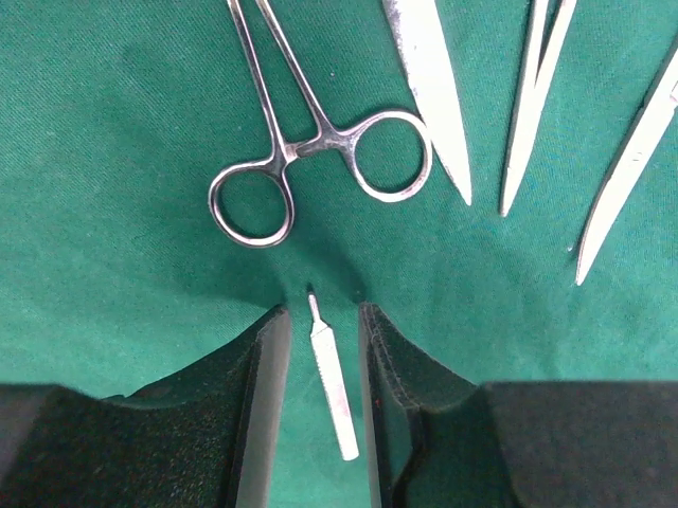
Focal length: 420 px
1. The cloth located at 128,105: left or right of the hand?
left
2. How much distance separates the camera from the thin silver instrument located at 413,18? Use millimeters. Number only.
97
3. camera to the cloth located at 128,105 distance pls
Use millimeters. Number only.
100
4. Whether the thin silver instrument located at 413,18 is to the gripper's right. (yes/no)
yes
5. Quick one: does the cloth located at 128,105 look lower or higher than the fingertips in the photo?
higher
